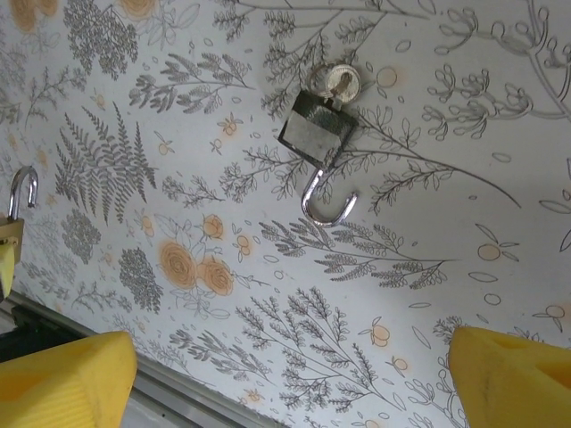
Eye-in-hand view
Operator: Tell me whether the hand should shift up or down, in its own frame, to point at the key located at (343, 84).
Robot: Up.
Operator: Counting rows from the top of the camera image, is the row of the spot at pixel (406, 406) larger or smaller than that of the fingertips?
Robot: Larger.
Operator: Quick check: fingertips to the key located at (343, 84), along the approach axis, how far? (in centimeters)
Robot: Approximately 10.5 centimeters.
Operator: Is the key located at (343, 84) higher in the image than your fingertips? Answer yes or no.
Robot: Yes.
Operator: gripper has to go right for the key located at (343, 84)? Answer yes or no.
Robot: Yes.
